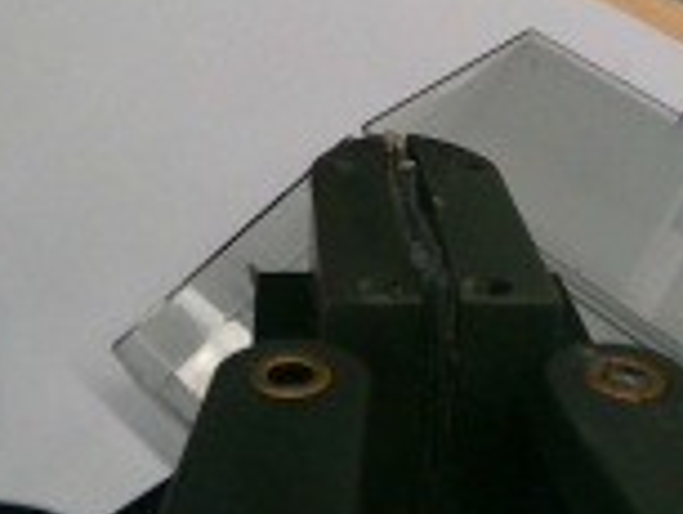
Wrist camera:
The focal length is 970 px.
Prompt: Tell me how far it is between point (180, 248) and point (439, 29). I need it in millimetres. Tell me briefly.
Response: Looks like 168 mm.

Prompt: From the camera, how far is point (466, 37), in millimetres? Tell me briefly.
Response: It's roughly 466 mm from the lens.

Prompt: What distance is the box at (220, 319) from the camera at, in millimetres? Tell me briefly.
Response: About 372 mm.

